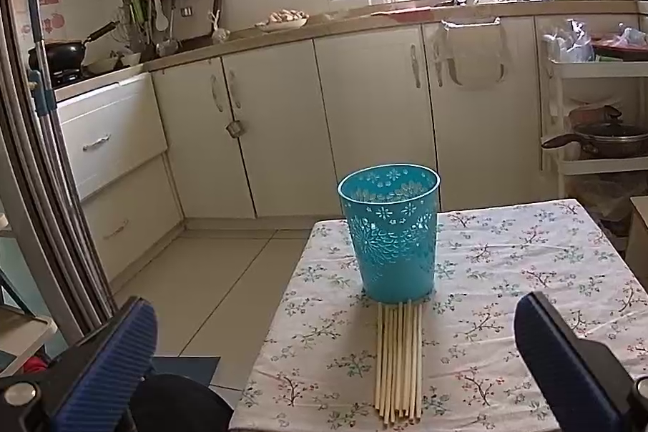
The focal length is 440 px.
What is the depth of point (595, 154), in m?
1.094
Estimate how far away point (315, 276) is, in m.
0.663
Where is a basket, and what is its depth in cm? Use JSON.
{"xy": [390, 207], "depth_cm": 51.0}
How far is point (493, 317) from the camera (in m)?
0.505
